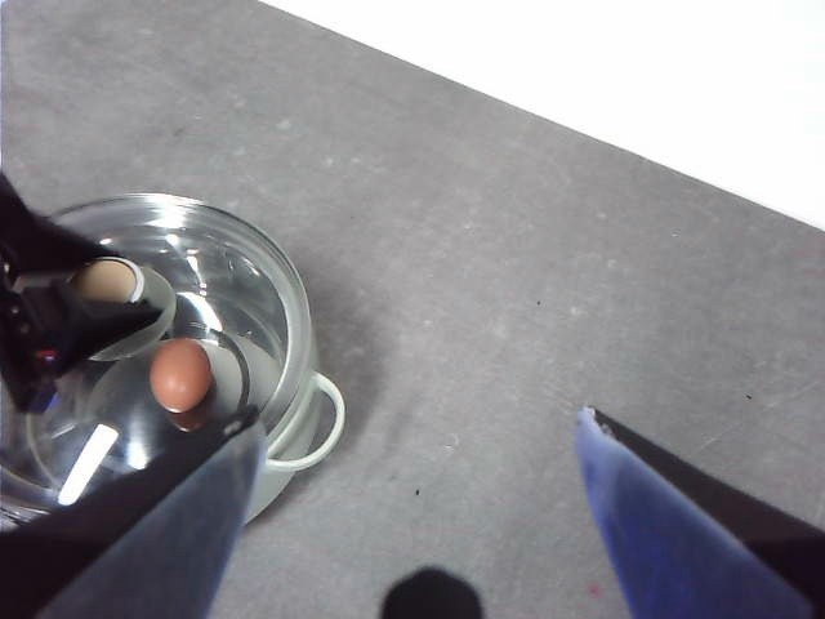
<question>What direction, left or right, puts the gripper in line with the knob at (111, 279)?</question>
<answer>Left</answer>
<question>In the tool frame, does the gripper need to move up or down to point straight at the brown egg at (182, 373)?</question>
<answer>Down</answer>
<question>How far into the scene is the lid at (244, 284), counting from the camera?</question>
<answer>46.6 centimeters</answer>
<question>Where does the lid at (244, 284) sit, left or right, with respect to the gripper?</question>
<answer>Left</answer>
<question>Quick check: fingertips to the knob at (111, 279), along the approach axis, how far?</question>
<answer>21.3 centimeters</answer>
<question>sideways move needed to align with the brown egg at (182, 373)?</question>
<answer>Left 17.6 centimeters</answer>
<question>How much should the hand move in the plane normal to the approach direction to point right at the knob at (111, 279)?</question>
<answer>Left 18.3 centimeters / down 3.7 centimeters</answer>
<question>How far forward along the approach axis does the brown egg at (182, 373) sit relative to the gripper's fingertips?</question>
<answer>26.8 centimeters</answer>
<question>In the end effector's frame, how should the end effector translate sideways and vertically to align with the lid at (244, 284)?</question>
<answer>Left 14.2 centimeters / down 7.9 centimeters</answer>
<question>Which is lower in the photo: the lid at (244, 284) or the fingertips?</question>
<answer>The fingertips</answer>
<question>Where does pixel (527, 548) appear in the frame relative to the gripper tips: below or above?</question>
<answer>Below</answer>
